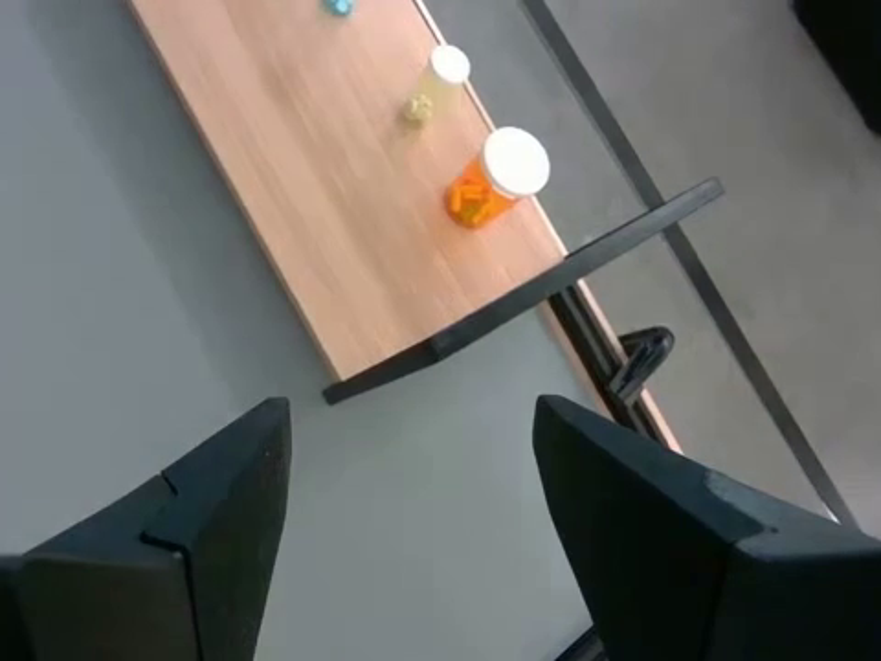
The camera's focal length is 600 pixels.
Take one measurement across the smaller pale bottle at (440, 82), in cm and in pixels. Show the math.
Physical span ≈ 5.8 cm
Edge pixels: (419, 124), (458, 49)
Span in pixels = √((458 - 419)² + (124 - 49)²) = 85 px
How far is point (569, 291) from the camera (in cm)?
46.7
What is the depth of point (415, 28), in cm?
44.5
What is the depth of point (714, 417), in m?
1.513
